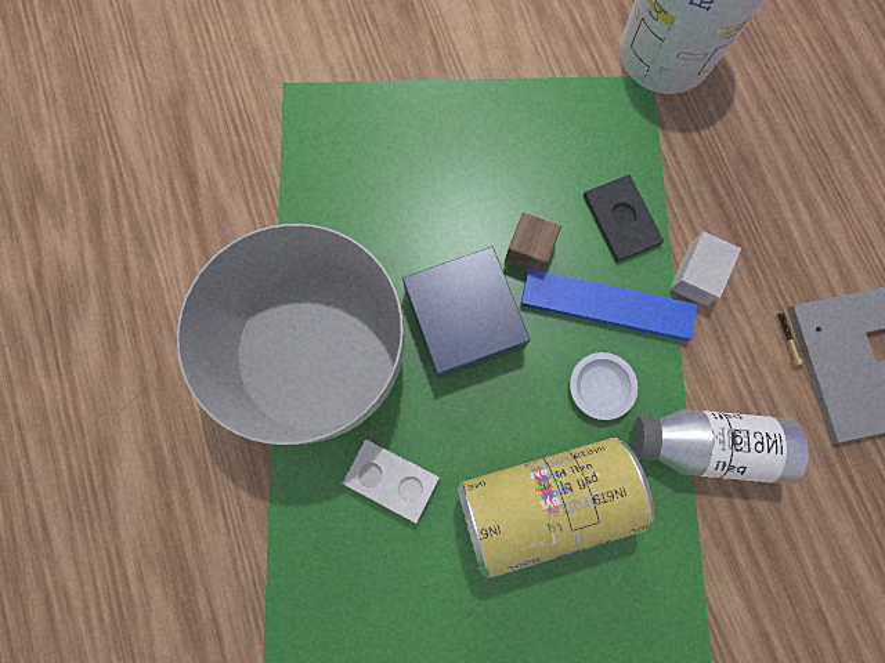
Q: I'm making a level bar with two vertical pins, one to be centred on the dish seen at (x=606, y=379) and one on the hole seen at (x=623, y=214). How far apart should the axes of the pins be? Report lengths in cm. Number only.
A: 14.3
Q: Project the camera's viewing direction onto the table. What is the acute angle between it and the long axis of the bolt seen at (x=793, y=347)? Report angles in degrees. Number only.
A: 14
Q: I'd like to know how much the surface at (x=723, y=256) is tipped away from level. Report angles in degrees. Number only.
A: 0
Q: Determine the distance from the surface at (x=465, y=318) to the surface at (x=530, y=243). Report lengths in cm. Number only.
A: 7.8
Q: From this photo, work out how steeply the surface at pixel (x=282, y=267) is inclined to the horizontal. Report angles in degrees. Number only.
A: 79
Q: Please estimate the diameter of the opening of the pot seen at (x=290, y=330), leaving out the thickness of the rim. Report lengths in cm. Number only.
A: 14.3
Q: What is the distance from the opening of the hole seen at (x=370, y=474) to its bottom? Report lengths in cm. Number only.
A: 0.6
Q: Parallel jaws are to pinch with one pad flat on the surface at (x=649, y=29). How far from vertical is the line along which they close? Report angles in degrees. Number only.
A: 88
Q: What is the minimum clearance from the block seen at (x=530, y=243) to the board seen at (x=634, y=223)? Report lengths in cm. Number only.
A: 3.8
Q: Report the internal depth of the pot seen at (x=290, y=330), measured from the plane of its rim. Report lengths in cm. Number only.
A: 8.4
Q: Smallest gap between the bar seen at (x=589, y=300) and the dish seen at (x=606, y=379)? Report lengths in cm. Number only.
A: 2.5
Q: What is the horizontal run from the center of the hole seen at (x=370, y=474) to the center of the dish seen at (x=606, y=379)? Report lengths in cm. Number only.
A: 18.8
